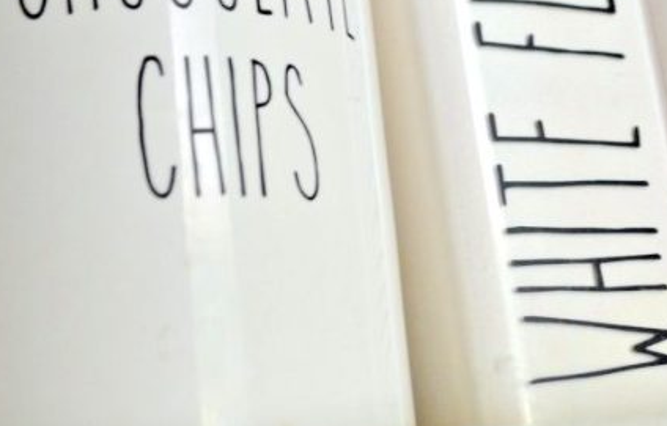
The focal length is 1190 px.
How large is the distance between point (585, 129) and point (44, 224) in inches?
6.5

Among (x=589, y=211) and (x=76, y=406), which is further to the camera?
(x=589, y=211)

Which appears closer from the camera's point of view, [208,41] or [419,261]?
[208,41]

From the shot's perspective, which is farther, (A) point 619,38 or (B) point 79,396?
(A) point 619,38

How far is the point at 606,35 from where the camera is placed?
38 centimetres

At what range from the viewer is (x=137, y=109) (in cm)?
30

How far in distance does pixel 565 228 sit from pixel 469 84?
0.05 metres

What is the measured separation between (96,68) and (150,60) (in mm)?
13

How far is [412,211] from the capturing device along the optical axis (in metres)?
0.37

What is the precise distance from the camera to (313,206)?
0.31 meters

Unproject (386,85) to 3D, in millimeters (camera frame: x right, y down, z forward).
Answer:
(17, -41, 385)

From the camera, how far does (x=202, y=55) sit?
0.30 metres

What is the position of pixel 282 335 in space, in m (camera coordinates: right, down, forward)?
(-0.01, 0.03, 0.30)

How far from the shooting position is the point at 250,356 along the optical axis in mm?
290

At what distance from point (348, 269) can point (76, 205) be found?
0.07 meters

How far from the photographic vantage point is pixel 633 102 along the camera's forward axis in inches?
14.8

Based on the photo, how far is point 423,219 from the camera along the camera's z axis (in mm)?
364

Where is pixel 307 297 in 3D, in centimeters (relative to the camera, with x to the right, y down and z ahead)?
(-1, 2, 30)

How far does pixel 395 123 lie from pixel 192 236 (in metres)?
0.11

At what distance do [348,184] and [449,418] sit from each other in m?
0.08

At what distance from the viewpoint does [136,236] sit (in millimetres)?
290
